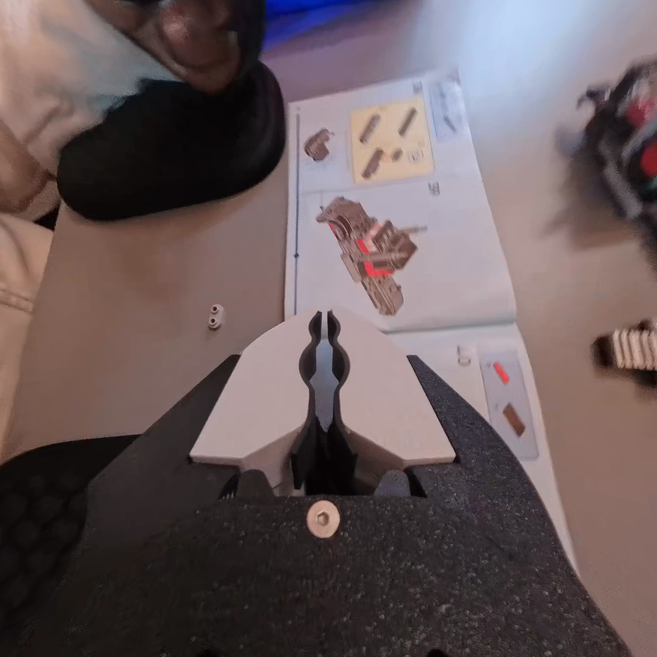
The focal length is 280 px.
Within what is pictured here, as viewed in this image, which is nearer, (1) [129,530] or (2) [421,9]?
(1) [129,530]

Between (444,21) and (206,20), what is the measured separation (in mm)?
195

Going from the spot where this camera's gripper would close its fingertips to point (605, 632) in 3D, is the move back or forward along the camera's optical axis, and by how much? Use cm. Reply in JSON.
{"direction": "back", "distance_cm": 10.3}

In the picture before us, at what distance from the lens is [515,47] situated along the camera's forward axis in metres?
0.201

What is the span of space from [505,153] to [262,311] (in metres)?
0.186

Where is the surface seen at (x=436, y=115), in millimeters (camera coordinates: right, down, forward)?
(76, -151, 195)

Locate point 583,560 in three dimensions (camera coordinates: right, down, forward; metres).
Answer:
(0.108, 0.098, 0.116)

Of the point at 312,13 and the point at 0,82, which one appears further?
the point at 312,13

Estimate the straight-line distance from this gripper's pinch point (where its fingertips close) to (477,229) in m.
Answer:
0.107

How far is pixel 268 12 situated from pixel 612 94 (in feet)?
0.922

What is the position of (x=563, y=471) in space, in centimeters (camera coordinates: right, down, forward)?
(10.7, 6.5, 12.6)

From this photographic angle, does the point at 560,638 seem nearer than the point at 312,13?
Yes

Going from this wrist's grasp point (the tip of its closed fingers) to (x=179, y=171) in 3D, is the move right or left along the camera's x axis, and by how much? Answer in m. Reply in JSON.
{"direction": "left", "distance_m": 0.103}

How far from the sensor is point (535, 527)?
0.174 feet

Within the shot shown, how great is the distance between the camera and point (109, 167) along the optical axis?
0.204 meters

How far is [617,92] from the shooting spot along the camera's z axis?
0.498 feet

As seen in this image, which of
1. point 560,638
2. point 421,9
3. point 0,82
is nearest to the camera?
point 560,638

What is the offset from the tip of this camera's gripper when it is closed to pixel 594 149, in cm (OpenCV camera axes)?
(16.5, -10.1, 2.4)

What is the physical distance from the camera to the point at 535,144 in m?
0.176

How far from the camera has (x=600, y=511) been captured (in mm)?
120

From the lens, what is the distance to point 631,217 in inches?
6.00

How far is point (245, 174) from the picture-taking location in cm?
19.5

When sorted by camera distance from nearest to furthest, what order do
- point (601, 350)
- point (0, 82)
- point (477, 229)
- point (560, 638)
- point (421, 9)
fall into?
point (560, 638) → point (601, 350) → point (477, 229) → point (0, 82) → point (421, 9)

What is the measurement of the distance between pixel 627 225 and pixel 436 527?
20.1 centimetres

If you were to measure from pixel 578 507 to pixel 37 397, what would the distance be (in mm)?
311

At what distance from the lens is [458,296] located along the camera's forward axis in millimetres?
155

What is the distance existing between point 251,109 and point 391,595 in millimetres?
261
